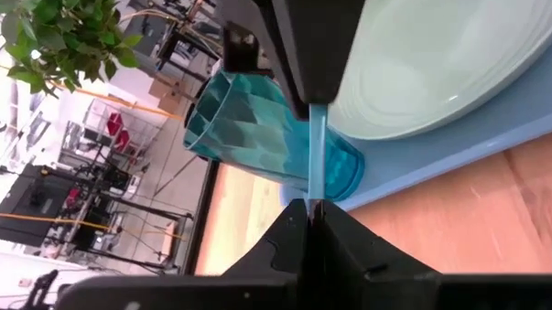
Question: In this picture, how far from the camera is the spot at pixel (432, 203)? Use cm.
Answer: 22.0 centimetres

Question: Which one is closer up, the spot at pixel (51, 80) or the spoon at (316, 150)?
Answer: The spoon at (316, 150)

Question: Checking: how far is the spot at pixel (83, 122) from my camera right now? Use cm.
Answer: 426.4 centimetres

